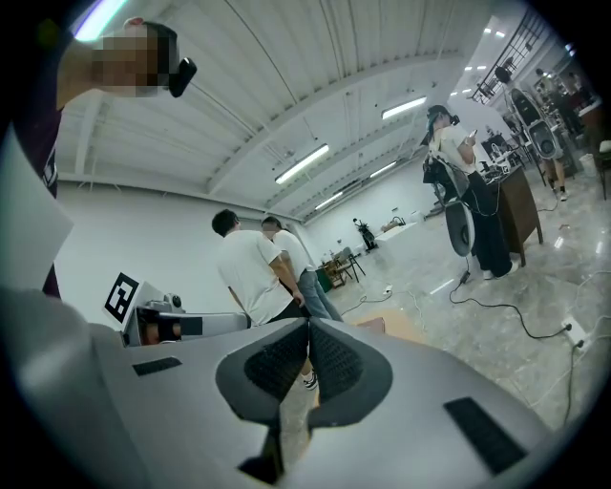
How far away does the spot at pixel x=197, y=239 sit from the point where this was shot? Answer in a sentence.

Looking through the camera, the spot at pixel x=197, y=239 is about 1.78 meters away.

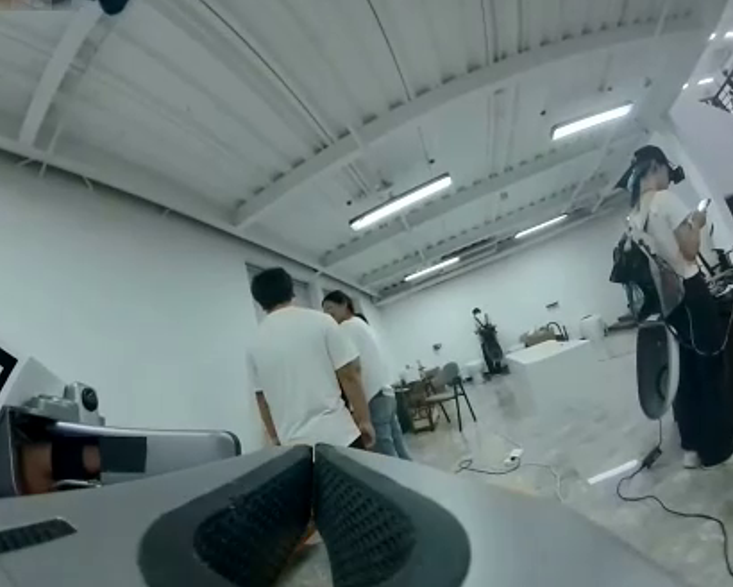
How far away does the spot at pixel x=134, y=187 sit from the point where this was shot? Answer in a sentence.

Looking through the camera, the spot at pixel x=134, y=187 is about 1.44 meters away.

